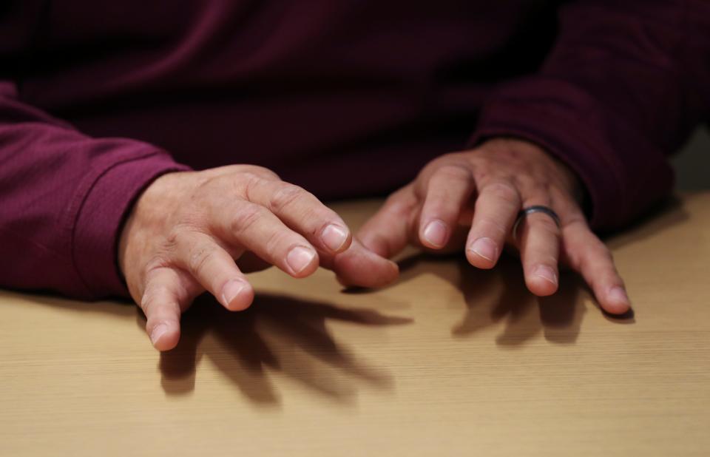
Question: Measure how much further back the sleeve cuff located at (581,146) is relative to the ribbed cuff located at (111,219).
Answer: 7.4 centimetres.

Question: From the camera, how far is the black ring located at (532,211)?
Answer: 51.1 centimetres.

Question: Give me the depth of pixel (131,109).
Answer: 60.3 centimetres.

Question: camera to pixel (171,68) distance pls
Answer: 58.1 centimetres.

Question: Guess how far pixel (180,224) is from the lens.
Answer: 46.7 centimetres.

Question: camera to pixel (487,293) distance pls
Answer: 50.1 centimetres.

